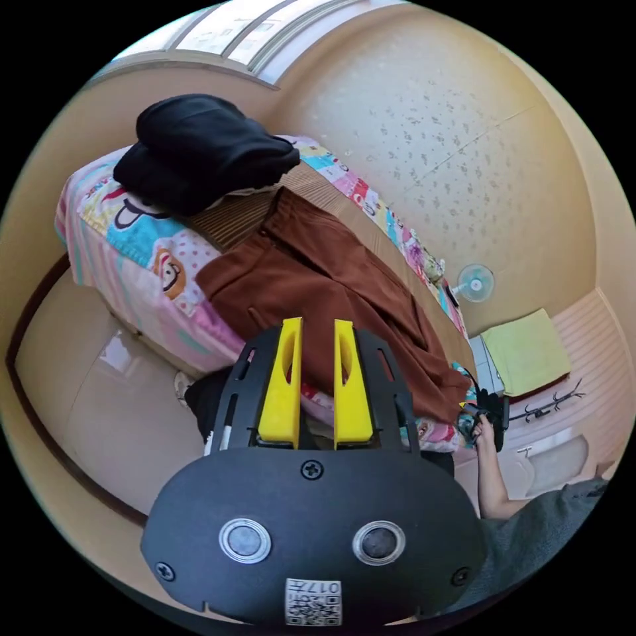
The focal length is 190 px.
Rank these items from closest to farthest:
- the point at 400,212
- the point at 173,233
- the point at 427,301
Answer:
the point at 173,233, the point at 427,301, the point at 400,212

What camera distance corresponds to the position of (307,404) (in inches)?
12.57

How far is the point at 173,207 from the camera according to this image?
21.8 centimetres

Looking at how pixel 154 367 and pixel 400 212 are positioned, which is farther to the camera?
pixel 400 212

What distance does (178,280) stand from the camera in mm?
228

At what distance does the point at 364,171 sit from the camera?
1338 mm

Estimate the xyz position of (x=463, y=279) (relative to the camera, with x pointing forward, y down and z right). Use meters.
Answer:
(1.563, -0.467, 1.481)

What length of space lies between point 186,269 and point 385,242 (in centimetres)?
98.6

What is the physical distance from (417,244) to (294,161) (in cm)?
125.9

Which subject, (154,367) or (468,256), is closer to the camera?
(154,367)

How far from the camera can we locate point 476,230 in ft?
4.401

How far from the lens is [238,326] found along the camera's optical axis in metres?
0.258

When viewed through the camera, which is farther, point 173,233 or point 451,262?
point 451,262

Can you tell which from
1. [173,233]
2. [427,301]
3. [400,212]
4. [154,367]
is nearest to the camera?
[173,233]

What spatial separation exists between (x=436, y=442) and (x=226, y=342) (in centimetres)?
76.3

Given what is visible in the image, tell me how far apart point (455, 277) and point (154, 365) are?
267.3 centimetres

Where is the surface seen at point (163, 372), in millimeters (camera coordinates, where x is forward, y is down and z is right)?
(634, 210, -682)

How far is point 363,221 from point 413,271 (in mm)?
493

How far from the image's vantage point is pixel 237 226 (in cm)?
34.0

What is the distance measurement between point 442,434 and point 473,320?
91.80 inches

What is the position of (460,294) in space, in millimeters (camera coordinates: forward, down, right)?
(1654, -321, 1507)

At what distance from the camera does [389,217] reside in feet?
4.487

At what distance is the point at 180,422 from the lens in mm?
601
